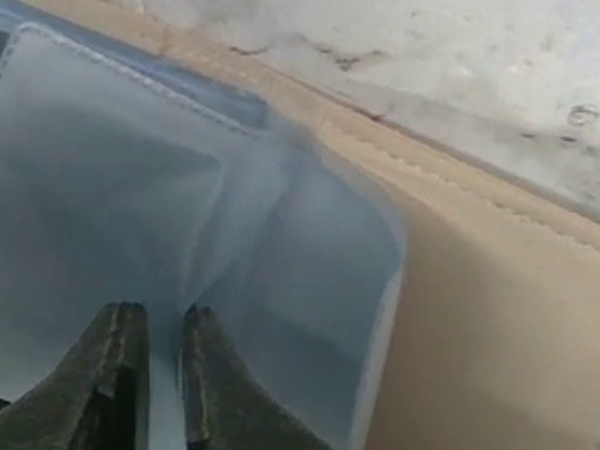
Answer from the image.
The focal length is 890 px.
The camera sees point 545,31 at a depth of 5 inches.
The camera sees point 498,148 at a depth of 6 inches.
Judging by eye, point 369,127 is 6 inches from the camera.
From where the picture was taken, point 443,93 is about 6 inches away.
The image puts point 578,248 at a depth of 6 inches.
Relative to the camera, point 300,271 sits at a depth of 6 inches.
